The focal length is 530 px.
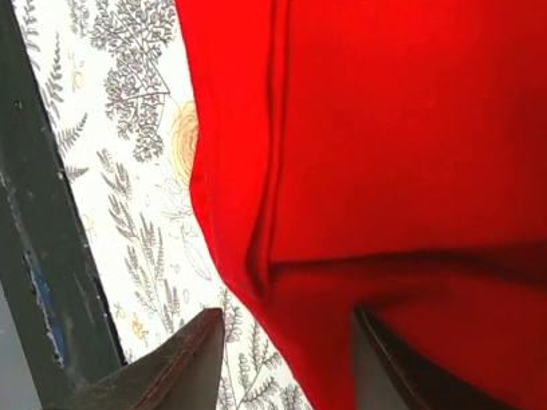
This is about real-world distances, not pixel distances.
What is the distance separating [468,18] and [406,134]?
0.086 ft

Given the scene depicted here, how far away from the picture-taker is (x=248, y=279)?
15.5cm

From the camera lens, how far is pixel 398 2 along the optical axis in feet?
0.373

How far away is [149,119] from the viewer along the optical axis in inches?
9.27

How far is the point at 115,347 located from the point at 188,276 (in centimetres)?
8.9

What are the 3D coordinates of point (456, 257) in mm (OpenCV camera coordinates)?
(46, 13, 130)

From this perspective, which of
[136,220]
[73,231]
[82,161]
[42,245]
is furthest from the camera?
[42,245]

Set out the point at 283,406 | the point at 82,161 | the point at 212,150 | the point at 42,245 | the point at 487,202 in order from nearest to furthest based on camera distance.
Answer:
the point at 487,202, the point at 212,150, the point at 283,406, the point at 82,161, the point at 42,245

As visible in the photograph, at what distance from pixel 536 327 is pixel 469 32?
0.072 metres

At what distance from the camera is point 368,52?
0.120 m

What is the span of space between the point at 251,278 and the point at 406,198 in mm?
55

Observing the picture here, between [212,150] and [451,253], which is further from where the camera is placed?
[212,150]

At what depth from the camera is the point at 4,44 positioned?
307 mm

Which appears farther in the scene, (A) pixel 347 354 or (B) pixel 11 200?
(B) pixel 11 200

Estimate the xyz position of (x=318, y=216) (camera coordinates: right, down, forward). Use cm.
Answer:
(1.2, 0.3, 13.7)

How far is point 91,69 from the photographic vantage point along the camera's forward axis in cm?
25.7

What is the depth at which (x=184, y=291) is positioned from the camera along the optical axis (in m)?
0.241

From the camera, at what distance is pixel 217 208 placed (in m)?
0.156

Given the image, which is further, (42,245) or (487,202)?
(42,245)

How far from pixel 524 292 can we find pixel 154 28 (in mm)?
174

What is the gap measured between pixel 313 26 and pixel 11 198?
0.277m

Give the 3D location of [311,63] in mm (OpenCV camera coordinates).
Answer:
(9, -34, 130)

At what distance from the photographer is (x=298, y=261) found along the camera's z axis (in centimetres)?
14.6
